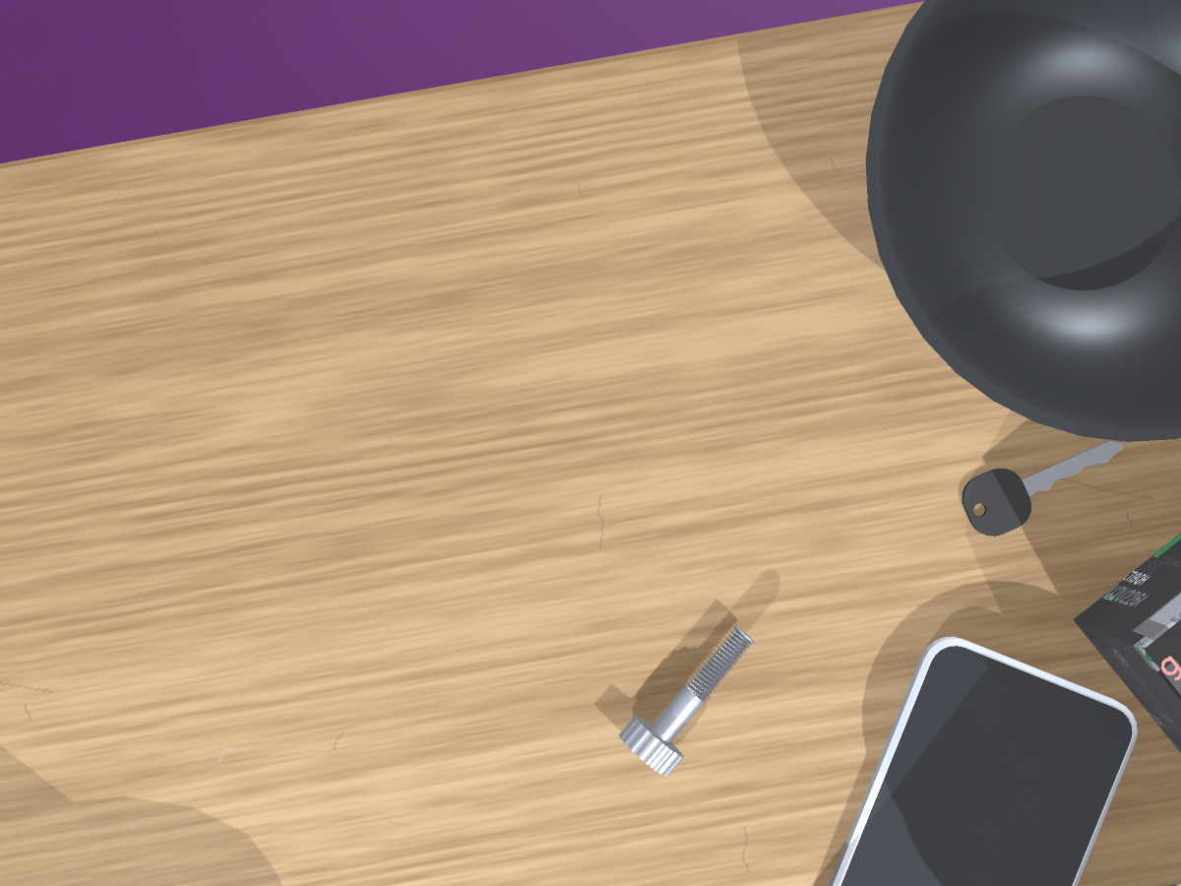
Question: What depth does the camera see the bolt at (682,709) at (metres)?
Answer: roughly 0.564 m

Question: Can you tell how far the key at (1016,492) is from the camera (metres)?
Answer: roughly 0.573 m

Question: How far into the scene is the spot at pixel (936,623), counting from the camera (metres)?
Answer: roughly 0.577 m

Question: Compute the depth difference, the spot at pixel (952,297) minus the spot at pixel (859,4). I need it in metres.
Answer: roughly -0.744 m

